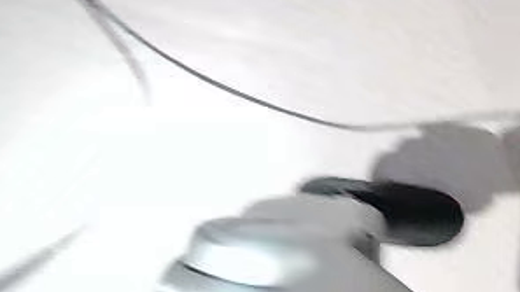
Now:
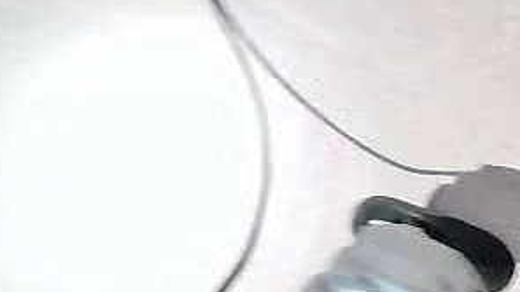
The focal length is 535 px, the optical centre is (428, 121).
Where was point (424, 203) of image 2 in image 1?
[367, 174]
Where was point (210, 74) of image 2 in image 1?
[118, 93]
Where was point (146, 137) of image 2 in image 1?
[67, 170]
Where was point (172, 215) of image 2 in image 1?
[112, 241]
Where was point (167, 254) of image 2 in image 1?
[116, 280]
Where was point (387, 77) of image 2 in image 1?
[299, 58]
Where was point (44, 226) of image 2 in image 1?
out of view
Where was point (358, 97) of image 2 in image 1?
[273, 84]
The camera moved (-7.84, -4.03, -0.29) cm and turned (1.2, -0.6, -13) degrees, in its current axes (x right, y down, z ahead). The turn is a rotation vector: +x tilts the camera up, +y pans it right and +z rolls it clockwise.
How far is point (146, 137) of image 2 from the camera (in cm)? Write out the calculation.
Match in image 1: (67, 170)
Lens distortion: too large to triangulate
Depth by eye ≈ 60.3 cm
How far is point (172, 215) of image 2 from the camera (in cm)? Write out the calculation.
Match in image 1: (112, 241)
Lens distortion: too large to triangulate
Depth by eye ≈ 60.2 cm
